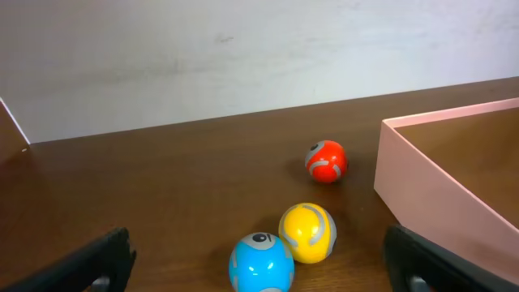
Query: How wide is the red ball @ <327, 161> where the fingers would close on it?
Result: Around 5.6 centimeters
Query: Between the yellow ball @ <306, 224> and the red ball @ <327, 161>, how far is it?
Result: Around 12.1 centimeters
Query: Of the red ball @ <327, 161> and the yellow ball @ <306, 224>, which lies nearer to the camera?
Result: The yellow ball
